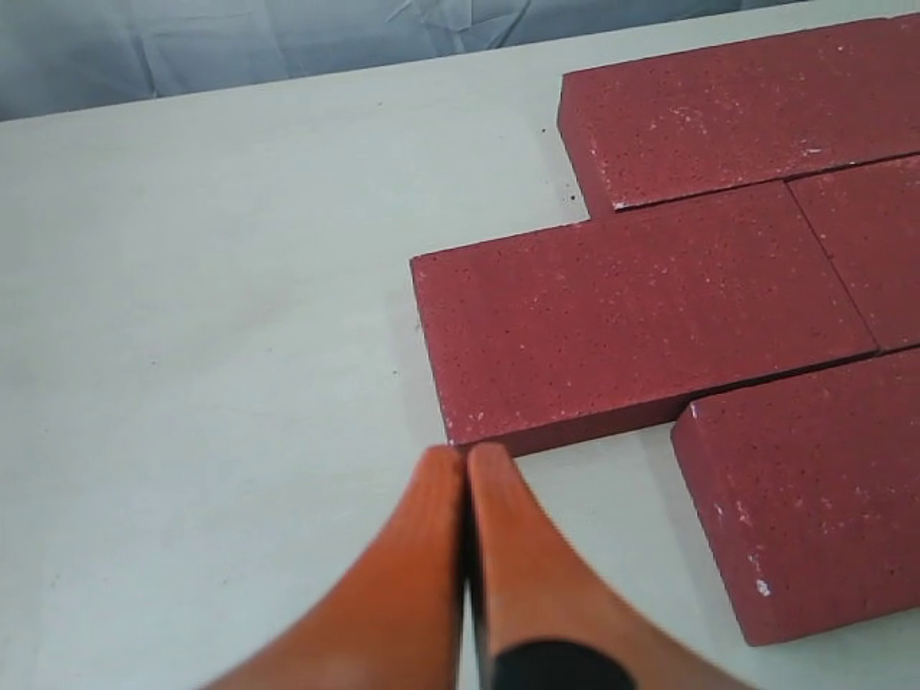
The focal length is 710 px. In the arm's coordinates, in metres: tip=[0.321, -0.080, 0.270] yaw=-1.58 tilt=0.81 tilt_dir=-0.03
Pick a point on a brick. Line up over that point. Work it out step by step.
Brick: at (633, 324)
Going straight down, the gripper lands at: (444, 607)
Offset right in the image ~ 0.102 m
Offset up in the image ~ 0.143 m
Image right, in the arm's axes = (cos(yaw), sin(yaw)) = (cos(-1.58), sin(-1.58)) = (-0.009, -1.000)
Image up, in the arm's axes = (-sin(yaw), cos(yaw)) = (1.000, -0.009)
Move = offset right * image right + offset up * image up = 0.102 * (-0.009, -1.000) + 0.143 * (1.000, -0.009) = (0.142, -0.103) m
Target = tip + move = (0.321, -0.080) + (0.142, -0.103) = (0.463, -0.183) m
Length of the move = sqrt(0.142**2 + (-0.103)**2) = 0.175 m
Lined up already (within 0.02 m)? 0.175 >= 0.02, so no
